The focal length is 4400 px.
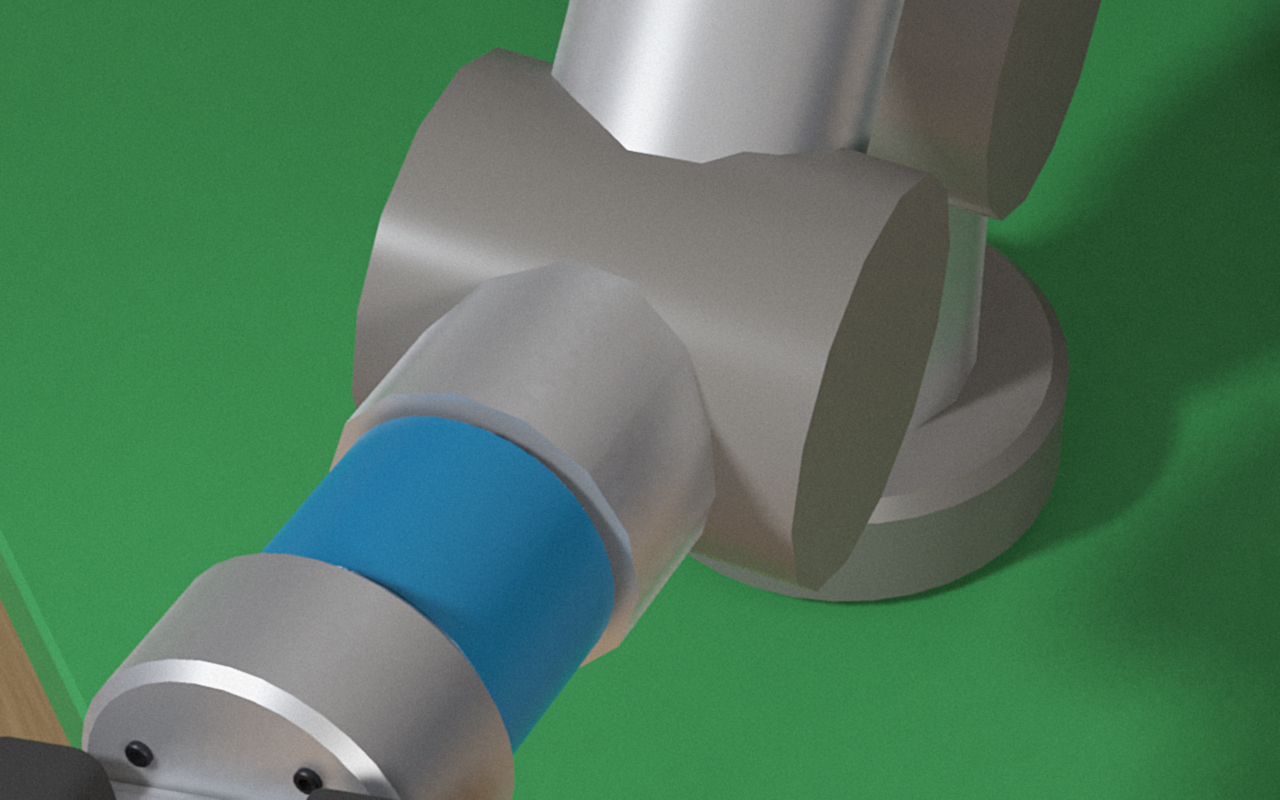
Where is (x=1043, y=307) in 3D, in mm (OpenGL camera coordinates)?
(97, 22, -1058)

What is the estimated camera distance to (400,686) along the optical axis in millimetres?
723

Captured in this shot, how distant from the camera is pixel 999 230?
3.693 ft

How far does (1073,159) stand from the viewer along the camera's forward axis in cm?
114.4

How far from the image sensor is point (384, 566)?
744 mm

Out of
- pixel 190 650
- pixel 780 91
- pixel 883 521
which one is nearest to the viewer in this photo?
pixel 190 650

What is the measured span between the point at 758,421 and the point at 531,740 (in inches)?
9.16

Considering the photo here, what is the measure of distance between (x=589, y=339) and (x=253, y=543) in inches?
11.04

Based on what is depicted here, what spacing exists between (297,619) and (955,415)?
0.335m

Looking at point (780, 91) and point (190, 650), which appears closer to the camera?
point (190, 650)

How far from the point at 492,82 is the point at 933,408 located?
23.3 centimetres

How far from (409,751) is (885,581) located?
325 millimetres

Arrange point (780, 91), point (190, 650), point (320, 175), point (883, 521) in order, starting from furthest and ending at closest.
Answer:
point (320, 175) > point (883, 521) > point (780, 91) > point (190, 650)

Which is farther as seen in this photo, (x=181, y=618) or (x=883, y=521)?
(x=883, y=521)

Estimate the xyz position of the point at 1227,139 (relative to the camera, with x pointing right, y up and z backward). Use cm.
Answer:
(15.3, 6.8, -114.9)

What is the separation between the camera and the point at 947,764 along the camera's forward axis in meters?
1.005

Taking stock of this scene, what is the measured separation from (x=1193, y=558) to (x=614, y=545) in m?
0.303

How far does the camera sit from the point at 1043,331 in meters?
1.051

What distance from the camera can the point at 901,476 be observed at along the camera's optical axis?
40.11 inches

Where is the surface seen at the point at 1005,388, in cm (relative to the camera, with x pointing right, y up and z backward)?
(8.6, 0.3, -103.8)

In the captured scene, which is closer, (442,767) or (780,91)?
(442,767)

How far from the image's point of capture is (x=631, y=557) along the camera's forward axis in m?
0.778

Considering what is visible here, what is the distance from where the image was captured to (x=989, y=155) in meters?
0.930
